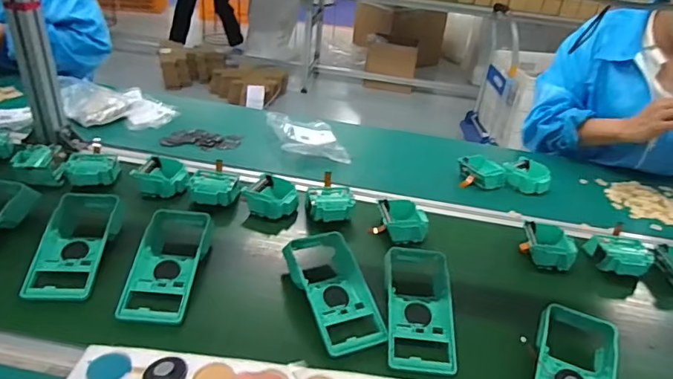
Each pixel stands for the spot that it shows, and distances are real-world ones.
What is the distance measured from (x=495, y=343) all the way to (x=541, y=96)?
32.19 inches

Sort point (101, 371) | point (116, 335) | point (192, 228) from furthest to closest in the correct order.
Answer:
point (192, 228) → point (116, 335) → point (101, 371)

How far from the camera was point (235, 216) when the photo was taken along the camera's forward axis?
0.827 metres

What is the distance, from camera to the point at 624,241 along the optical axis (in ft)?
2.602

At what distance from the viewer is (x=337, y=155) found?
3.335ft

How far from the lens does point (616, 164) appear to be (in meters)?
1.117

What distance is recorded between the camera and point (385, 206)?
32.19 inches

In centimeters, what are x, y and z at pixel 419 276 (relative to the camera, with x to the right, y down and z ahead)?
(12.0, 12.5, 70.3)

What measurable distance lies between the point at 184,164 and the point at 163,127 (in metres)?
0.245

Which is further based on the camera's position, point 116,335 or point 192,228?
point 192,228

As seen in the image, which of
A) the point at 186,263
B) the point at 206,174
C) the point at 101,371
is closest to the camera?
the point at 101,371

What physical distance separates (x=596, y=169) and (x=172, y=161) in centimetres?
94.4

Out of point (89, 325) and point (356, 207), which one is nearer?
point (89, 325)

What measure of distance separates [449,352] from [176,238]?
42.5cm

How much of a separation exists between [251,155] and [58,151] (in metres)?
0.356

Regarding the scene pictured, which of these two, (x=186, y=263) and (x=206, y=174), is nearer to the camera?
(x=186, y=263)

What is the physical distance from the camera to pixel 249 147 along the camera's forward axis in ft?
3.401

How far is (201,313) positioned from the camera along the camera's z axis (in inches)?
24.65

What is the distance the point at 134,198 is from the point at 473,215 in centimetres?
59.9

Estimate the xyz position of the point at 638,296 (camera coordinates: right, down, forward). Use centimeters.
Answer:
(49.0, 17.4, 78.7)

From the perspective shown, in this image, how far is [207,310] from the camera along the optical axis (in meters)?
0.634

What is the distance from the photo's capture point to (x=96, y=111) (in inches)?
41.87

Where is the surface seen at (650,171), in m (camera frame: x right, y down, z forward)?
(0.711, -0.041, 1.099)
